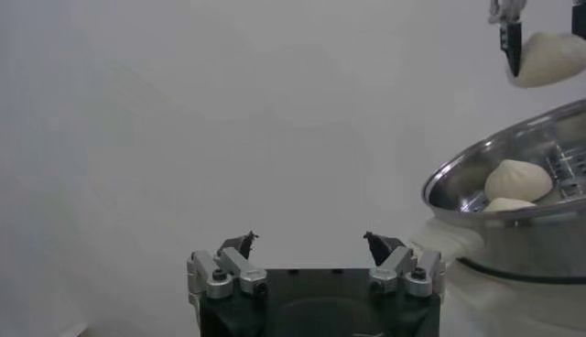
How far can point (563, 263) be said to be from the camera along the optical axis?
248 mm

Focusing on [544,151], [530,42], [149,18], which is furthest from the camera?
[149,18]

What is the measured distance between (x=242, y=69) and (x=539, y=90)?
2.023 feet

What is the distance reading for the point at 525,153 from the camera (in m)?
0.437

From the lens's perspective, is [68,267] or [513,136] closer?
[513,136]

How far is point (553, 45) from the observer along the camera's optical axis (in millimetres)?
304

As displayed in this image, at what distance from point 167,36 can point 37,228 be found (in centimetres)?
46.3

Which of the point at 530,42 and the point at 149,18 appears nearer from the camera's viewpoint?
the point at 530,42

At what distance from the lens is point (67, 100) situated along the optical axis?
57.8 cm

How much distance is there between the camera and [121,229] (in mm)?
607

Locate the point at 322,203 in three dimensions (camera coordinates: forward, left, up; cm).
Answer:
(62.2, -5.8, -7.0)

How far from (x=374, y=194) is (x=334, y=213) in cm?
9.1

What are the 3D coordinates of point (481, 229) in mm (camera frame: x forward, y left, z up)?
(289, -180, -58)

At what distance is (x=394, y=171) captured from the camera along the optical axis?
2.046 ft

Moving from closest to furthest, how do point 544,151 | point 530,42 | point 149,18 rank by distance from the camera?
1. point 530,42
2. point 544,151
3. point 149,18

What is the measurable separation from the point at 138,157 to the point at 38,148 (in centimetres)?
19.3

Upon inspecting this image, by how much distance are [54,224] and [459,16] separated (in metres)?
0.916

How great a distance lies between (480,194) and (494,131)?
268 millimetres

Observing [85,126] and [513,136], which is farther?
[85,126]

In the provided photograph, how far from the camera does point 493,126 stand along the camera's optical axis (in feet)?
2.055

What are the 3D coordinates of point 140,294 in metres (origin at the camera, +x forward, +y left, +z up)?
(0.621, 0.320, -0.259)

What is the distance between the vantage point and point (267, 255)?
0.627 meters

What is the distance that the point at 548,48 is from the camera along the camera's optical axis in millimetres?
306
